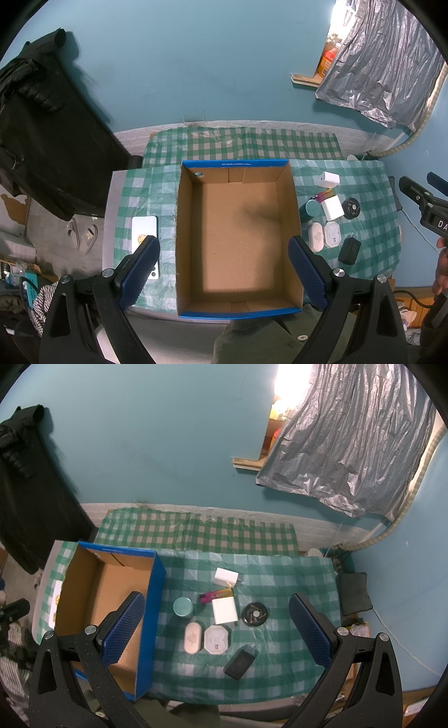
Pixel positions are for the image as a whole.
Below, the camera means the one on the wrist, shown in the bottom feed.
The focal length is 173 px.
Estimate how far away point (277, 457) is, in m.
0.553
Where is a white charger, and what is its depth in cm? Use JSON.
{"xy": [226, 576], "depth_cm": 38.8}
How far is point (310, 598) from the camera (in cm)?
40.9
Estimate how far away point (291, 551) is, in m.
0.865
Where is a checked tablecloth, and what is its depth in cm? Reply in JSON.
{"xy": [280, 644], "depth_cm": 34.9}
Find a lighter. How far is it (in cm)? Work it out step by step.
Pixel: (217, 597)
Endpoints: (199, 600), (232, 591)
Size in pixels = sqrt((232 - 199)**2 + (600 - 591)**2) = 34 px
True size ~ 8.2 cm
Depth = focal length * true size / size in pixels = 173 * 8.2 / 34 = 41.7 cm
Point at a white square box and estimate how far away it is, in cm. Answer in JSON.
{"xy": [224, 610], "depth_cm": 36.5}
